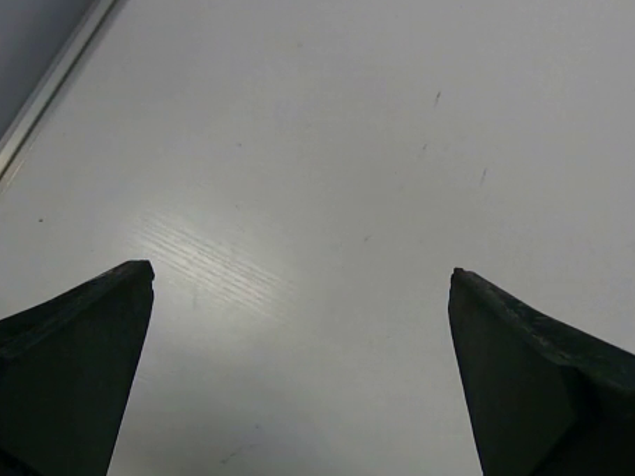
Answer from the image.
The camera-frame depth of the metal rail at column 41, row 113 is 19 in.
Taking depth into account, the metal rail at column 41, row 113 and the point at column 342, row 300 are 12 in apart.
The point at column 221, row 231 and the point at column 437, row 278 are 8 in apart.
